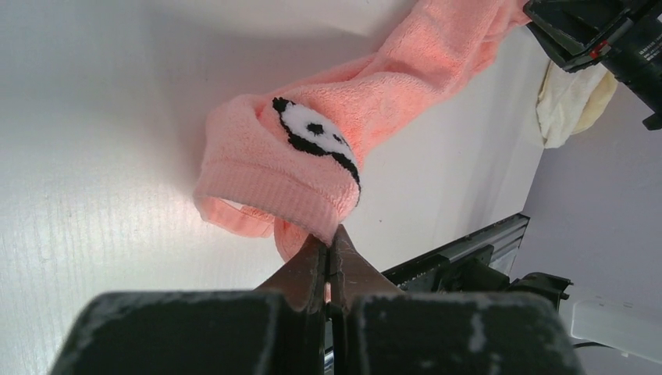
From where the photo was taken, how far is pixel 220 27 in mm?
177

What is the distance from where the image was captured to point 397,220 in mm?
374

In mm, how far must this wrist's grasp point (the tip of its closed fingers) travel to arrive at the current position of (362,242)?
197

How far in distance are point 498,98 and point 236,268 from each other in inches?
16.04

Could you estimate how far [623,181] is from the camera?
2.121ft

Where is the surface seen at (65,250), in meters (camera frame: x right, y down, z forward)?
(-0.129, 0.030, 0.161)

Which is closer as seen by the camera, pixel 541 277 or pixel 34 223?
pixel 34 223

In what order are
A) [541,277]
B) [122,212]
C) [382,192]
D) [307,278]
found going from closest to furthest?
[307,278] → [122,212] → [382,192] → [541,277]

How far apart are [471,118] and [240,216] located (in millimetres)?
330

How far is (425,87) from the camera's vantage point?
0.27m

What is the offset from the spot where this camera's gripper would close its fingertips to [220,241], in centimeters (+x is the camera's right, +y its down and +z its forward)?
(-7.3, 1.7, 7.3)

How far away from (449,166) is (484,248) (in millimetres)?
268

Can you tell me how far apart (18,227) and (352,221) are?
0.23m

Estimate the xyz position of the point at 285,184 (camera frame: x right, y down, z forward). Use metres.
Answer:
(-0.017, -0.001, 0.117)

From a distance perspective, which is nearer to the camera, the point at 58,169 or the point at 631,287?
the point at 58,169

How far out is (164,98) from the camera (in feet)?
0.56

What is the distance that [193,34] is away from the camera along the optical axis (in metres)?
0.17

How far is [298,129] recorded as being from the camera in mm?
131

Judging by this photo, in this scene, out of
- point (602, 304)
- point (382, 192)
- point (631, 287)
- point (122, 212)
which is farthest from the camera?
point (631, 287)

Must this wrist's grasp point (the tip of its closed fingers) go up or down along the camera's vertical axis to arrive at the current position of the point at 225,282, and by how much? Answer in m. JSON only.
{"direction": "down", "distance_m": 0.048}

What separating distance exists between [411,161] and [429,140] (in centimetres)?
3.6

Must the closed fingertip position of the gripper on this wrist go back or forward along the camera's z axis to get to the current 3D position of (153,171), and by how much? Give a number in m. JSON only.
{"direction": "forward", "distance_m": 0.028}

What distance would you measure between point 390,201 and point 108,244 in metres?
0.25

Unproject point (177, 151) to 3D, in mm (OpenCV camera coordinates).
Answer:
(-85, -20, 183)

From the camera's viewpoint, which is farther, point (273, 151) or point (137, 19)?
point (137, 19)

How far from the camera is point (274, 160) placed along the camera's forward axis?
11.9 centimetres

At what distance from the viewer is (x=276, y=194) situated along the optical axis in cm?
11.6
